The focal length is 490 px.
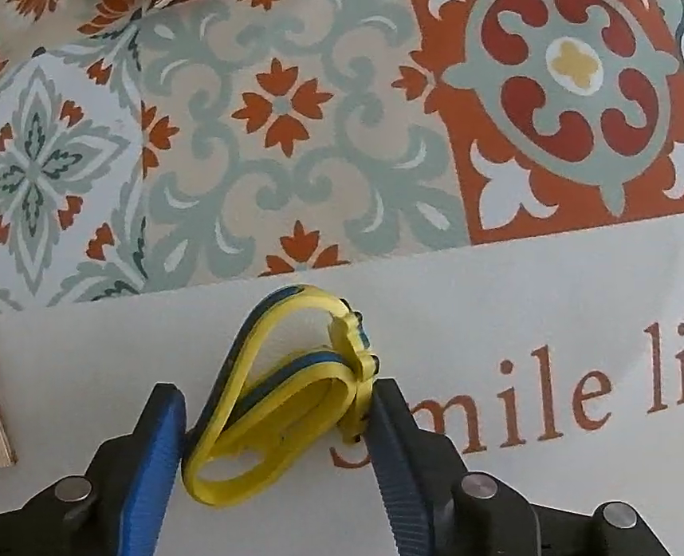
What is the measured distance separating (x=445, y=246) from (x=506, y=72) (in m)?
0.056

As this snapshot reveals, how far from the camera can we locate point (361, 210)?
13.3 cm

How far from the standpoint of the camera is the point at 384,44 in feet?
0.447

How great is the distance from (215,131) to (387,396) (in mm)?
91

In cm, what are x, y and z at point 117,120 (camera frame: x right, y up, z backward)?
(-7.3, 5.3, -14.4)

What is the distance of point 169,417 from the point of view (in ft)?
0.321

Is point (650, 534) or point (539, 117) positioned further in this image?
point (539, 117)

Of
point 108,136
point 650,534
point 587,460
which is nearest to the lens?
point 650,534

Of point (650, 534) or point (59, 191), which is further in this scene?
point (59, 191)

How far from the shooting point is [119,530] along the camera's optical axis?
0.206ft

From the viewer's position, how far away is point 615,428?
0.120m

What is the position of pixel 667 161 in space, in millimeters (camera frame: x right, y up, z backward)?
(102, 34, -124)

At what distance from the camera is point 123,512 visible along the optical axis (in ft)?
0.217

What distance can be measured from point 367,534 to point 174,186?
11.6cm

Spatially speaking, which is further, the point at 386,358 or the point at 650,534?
the point at 386,358

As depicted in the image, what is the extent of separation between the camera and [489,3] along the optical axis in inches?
5.28

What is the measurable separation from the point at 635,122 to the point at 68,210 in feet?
0.603

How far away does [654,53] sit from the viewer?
127 mm

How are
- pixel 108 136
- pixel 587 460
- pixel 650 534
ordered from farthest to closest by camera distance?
pixel 108 136, pixel 587 460, pixel 650 534

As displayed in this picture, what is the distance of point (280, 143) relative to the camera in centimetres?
13.7

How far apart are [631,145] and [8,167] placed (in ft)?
0.697

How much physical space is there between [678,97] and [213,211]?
0.154m

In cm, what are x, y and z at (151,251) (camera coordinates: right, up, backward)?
(-5.7, 0.8, -13.9)
